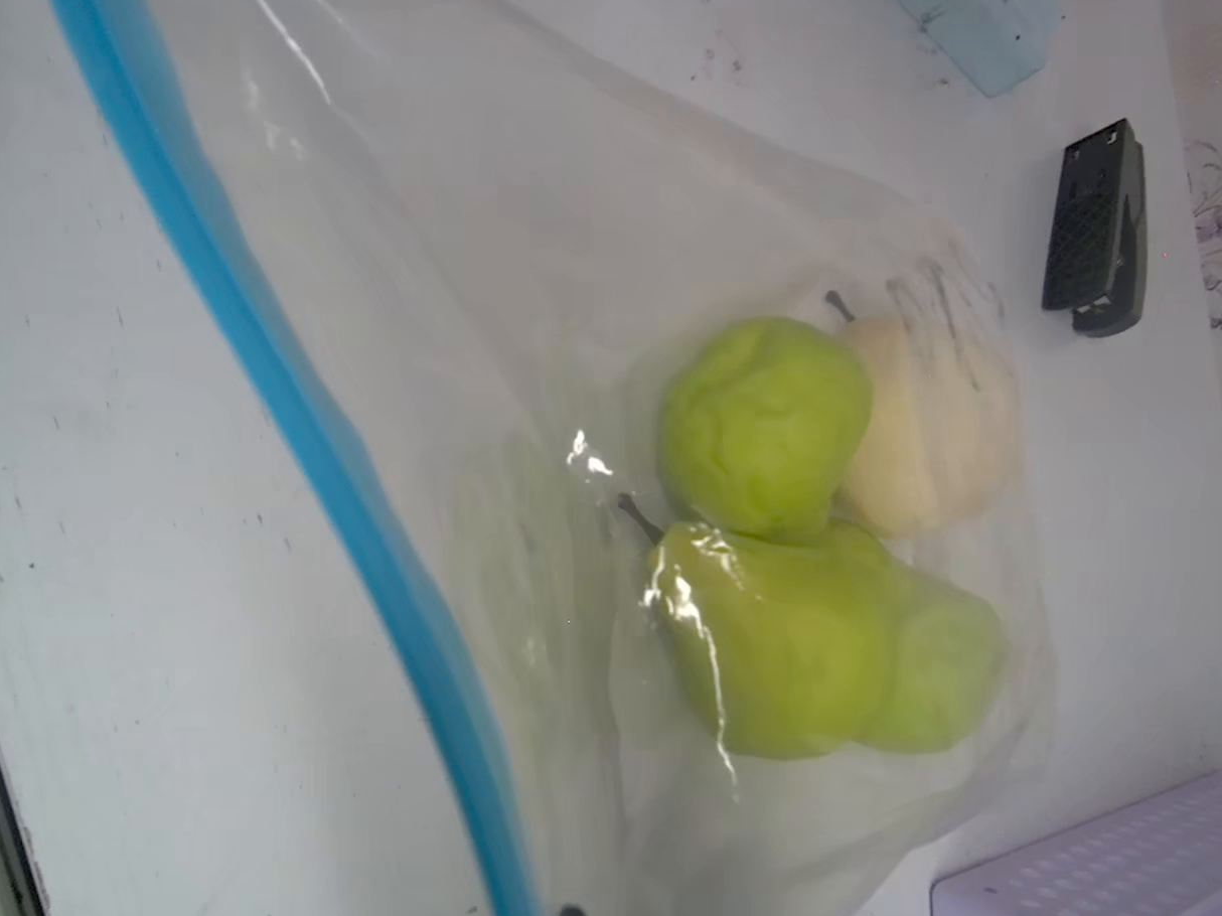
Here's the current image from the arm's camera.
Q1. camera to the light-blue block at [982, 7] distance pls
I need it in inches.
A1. 13.4 inches.

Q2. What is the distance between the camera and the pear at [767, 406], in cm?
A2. 22.4 centimeters.

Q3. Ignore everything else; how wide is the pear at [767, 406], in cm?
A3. 6.6 centimeters.

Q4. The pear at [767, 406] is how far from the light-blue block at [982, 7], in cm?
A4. 28.4 centimeters.

